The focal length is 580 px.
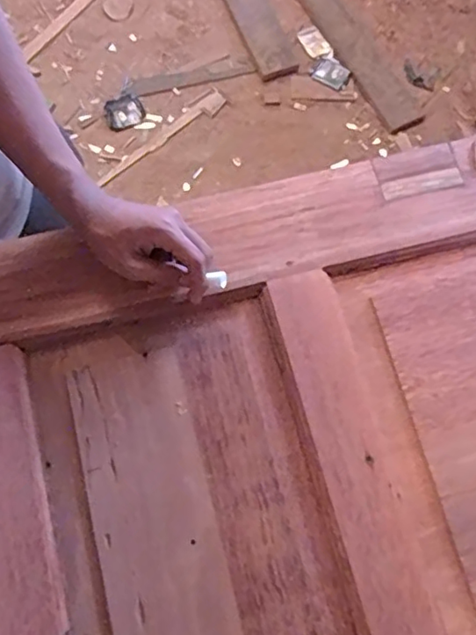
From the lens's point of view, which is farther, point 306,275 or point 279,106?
point 279,106

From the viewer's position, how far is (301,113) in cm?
165.0

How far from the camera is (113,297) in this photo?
0.562 metres

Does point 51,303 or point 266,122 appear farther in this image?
point 266,122

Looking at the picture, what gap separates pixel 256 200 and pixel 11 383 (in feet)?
0.968

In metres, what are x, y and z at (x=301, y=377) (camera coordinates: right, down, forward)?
(0.059, 0.056, 0.546)

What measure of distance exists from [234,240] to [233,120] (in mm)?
1144

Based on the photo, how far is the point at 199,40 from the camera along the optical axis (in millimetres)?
1715

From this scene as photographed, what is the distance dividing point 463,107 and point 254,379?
1428mm

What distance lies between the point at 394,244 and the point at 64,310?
330 mm

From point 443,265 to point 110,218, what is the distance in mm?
333

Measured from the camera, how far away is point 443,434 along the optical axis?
1.790ft

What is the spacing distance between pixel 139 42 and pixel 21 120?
1410mm

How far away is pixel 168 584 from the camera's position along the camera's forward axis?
0.498 m

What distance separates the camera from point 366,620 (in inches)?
19.62

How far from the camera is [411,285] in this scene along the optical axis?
583 millimetres

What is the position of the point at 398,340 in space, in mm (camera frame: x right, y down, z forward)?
(155, 22, 568)

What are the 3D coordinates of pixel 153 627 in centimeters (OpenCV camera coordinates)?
(-7.1, 25.9, 49.0)

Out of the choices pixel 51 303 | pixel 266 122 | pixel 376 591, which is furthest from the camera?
pixel 266 122

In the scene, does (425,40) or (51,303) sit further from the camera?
(425,40)

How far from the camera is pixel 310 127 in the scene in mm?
1627

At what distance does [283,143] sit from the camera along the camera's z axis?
160.4cm

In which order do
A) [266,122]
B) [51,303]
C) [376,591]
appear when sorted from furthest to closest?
[266,122] > [51,303] > [376,591]
